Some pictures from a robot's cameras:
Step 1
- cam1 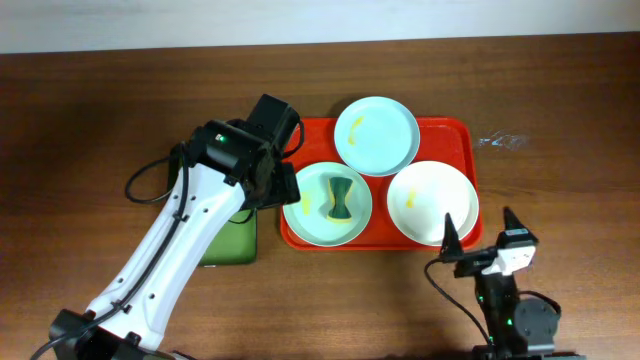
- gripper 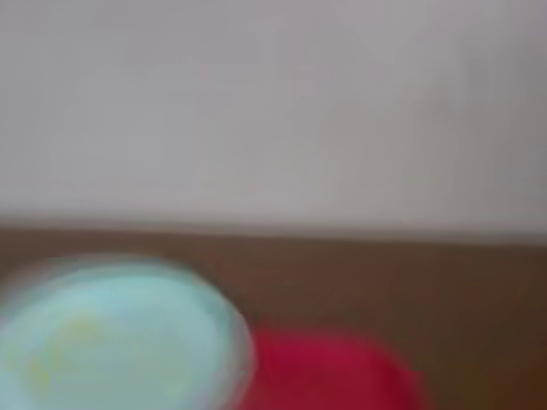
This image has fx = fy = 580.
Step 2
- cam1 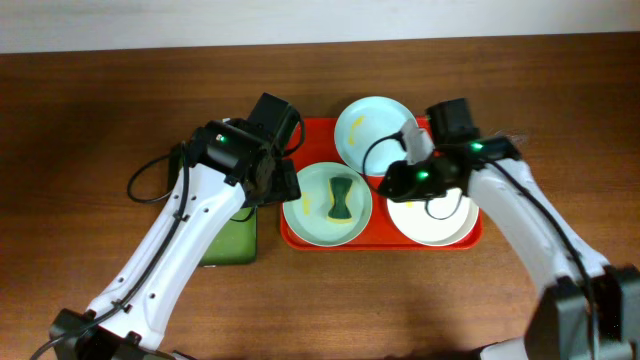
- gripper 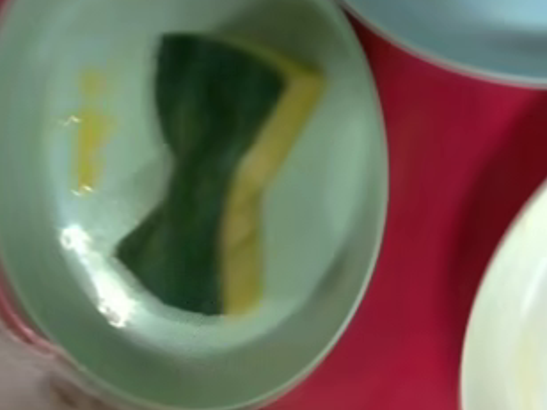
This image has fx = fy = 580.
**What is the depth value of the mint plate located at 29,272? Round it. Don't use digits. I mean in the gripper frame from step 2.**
twenty-six centimetres

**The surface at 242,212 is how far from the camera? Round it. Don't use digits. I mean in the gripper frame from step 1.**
sixty-three centimetres

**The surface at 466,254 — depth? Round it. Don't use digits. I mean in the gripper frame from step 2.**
eighteen centimetres

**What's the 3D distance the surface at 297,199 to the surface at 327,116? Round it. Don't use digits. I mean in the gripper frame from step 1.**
ten centimetres

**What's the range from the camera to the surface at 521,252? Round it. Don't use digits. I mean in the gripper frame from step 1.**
fifty-eight centimetres

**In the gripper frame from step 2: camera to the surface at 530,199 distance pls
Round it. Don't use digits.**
seventeen centimetres

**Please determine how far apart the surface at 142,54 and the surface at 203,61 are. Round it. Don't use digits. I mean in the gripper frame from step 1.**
six centimetres

